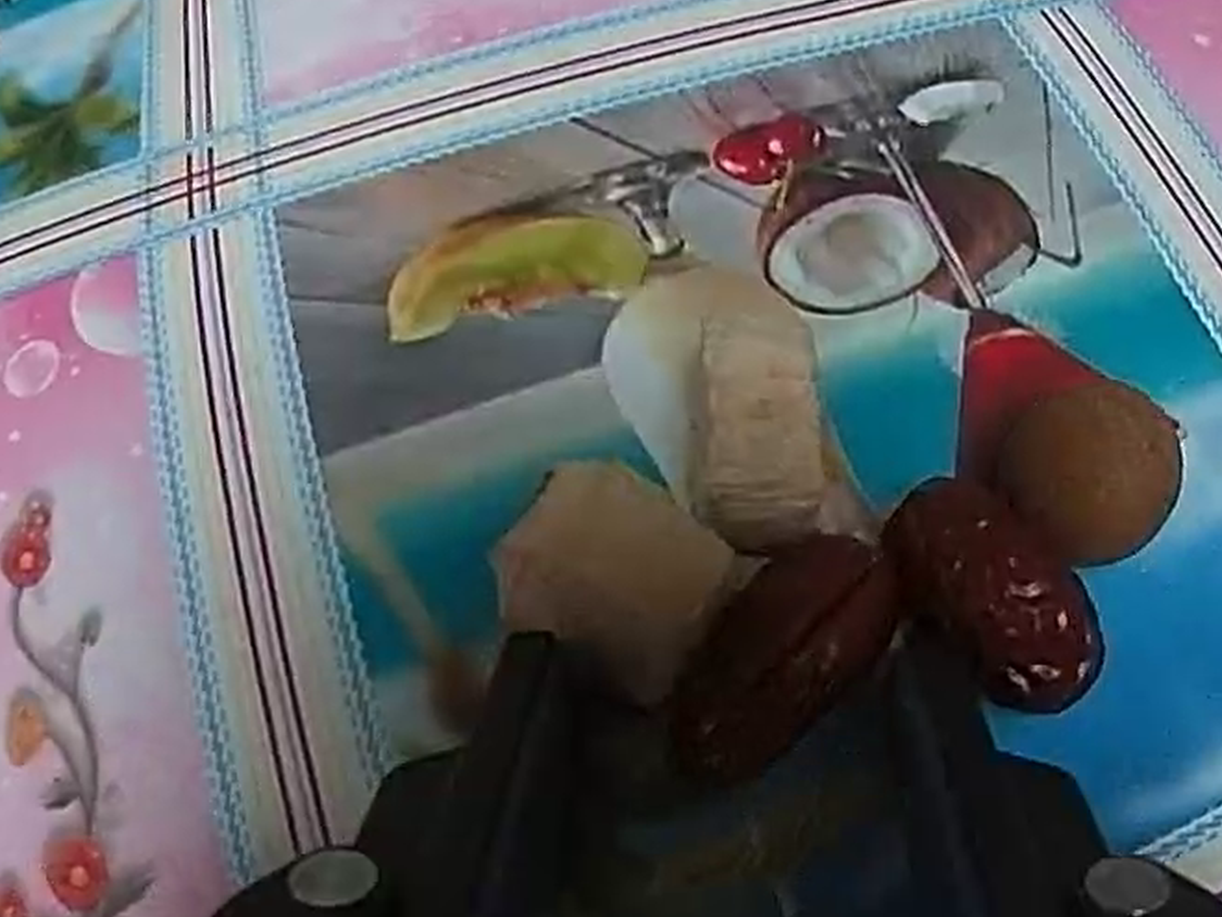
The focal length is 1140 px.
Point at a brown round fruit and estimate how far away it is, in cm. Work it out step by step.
Position in the image: (1089, 464)
Opposite edges: (1031, 402), (1158, 529)
Size in pixels = √((1158 - 1031)² + (529 - 402)²) = 180 px
Physical size ≈ 2.2 cm
Distance from the camera = focal length · physical size / size in pixels = 1140 · 2.2 / 180 = 13.9 cm
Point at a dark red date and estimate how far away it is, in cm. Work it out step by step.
Position in the image: (987, 582)
Opposite edges: (907, 495), (1083, 693)
Size in pixels = √((1083 - 907)² + (693 - 495)²) = 265 px
Physical size ≈ 2.8 cm
Distance from the camera = focal length · physical size / size in pixels = 1140 · 2.8 / 265 = 12.0 cm
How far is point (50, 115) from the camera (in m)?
0.174
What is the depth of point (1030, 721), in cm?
12.3
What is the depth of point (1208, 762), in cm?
12.0
